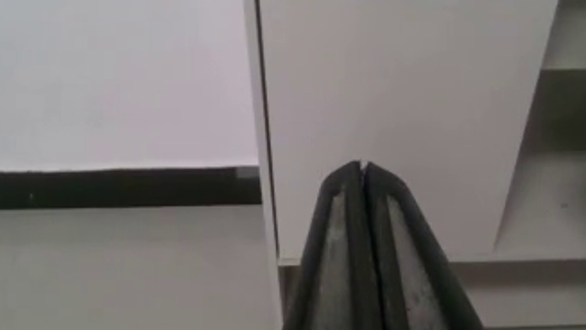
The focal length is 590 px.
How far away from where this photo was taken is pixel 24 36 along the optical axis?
2.070 feet

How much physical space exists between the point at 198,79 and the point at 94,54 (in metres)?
0.112

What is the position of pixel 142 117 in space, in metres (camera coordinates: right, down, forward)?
(-0.173, -0.054, 0.684)

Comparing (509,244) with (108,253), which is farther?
(108,253)

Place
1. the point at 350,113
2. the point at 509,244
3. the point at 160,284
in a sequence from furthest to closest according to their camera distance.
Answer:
1. the point at 160,284
2. the point at 509,244
3. the point at 350,113

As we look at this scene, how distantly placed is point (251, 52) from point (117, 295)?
0.375m

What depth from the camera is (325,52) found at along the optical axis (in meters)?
0.401

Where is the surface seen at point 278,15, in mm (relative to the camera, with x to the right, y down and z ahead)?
(-9, -96, 385)

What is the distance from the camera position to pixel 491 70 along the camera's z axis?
1.352ft

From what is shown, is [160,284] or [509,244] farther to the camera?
[160,284]

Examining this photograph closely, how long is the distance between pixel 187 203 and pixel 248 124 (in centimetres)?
13.6

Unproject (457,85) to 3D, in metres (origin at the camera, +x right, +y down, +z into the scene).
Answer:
(0.117, -0.057, 0.418)

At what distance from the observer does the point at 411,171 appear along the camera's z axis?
0.462m

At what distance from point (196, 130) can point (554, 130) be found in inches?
16.09

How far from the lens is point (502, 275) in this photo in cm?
63.2

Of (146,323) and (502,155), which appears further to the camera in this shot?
(146,323)

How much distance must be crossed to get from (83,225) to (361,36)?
0.481m

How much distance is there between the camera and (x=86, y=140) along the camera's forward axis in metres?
0.702

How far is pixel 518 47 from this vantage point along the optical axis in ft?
1.318

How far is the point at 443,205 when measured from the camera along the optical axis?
485mm

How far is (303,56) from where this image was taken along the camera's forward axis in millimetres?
402

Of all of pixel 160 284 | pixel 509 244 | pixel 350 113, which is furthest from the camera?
pixel 160 284

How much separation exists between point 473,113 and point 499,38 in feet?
0.193
